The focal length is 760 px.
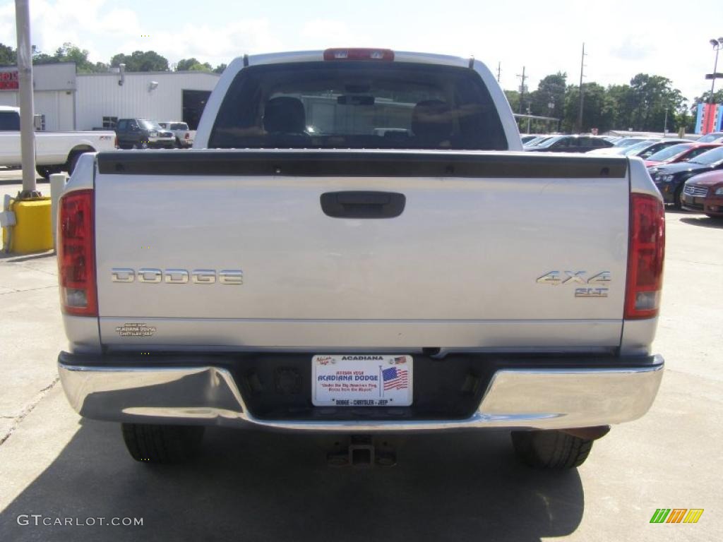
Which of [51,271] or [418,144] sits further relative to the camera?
[51,271]

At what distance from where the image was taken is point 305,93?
4.62 metres

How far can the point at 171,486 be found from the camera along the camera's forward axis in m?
3.60

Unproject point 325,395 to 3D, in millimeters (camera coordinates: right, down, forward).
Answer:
(-135, 470, 2852)

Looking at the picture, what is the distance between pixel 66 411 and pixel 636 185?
352 cm

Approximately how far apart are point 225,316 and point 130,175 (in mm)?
610

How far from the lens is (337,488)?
3.62 meters

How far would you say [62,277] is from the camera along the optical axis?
2805 millimetres

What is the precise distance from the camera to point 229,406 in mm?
2764

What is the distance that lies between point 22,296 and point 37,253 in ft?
8.72

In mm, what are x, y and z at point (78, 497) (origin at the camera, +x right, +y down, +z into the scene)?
(-1294, 1039, 3457)

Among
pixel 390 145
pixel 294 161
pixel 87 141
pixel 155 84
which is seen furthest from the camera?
pixel 155 84

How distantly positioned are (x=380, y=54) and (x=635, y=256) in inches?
87.4

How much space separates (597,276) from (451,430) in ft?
2.55

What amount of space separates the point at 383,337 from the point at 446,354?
262 mm

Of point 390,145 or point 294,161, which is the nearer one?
point 294,161

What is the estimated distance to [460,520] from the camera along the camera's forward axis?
3.31 metres

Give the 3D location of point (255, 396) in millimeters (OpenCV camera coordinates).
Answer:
(-403, 482, 2887)

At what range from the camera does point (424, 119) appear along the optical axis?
445cm

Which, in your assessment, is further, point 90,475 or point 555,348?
point 90,475

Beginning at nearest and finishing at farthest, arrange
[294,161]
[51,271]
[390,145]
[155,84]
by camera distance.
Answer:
1. [294,161]
2. [390,145]
3. [51,271]
4. [155,84]

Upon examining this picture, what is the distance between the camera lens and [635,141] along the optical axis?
1128 inches

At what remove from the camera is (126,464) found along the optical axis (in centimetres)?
385
